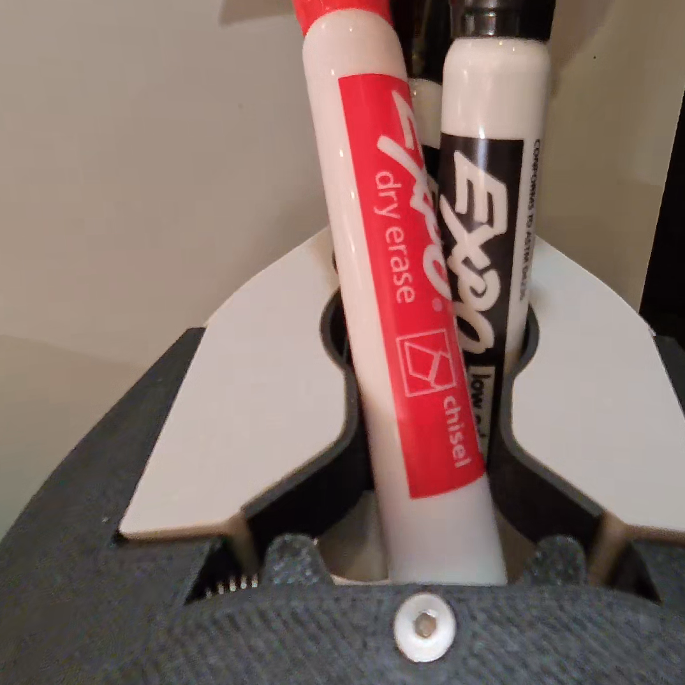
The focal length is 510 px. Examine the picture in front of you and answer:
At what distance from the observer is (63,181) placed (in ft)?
0.69

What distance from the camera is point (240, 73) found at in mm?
193

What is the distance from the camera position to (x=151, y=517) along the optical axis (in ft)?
0.24

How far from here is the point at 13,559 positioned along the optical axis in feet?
0.23

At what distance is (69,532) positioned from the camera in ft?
0.24

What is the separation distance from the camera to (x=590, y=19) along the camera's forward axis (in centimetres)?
15.8

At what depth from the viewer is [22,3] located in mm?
220

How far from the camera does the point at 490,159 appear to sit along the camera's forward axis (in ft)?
0.24

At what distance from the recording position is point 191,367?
93 millimetres
